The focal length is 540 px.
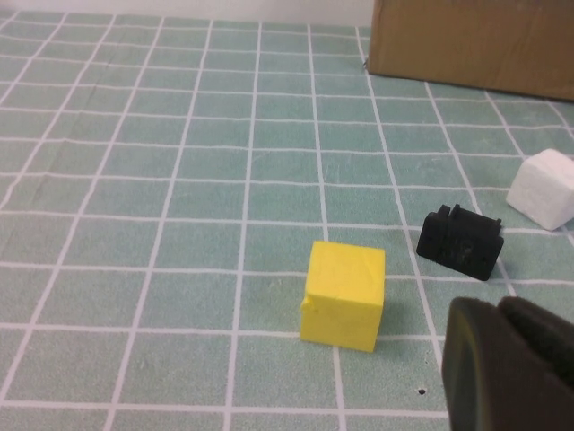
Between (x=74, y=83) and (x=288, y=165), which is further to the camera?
(x=74, y=83)

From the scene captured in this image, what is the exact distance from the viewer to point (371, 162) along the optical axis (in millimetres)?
377

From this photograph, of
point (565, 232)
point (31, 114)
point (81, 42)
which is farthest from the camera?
point (81, 42)

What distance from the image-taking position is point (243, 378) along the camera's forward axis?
0.802 feet

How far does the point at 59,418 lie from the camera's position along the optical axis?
22.7 centimetres

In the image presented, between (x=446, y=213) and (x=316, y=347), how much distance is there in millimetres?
104

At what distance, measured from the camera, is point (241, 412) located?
232mm

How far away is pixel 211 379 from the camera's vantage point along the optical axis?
0.799 feet

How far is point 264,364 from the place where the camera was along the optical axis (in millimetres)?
251

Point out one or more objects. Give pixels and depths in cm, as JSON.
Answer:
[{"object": "yellow block", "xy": [343, 292], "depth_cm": 23.9}]

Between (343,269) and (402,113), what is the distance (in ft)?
0.726

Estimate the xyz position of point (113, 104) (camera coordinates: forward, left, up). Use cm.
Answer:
(42.4, 13.2, 9.5)

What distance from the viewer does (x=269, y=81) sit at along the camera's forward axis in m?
0.463

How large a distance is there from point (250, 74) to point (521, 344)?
16.40 inches

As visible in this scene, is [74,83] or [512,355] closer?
[512,355]

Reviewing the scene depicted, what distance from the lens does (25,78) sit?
1.478 feet

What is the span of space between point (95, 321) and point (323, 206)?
15.0cm

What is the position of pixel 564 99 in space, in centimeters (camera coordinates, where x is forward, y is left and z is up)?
(44.7, -22.8, 10.5)
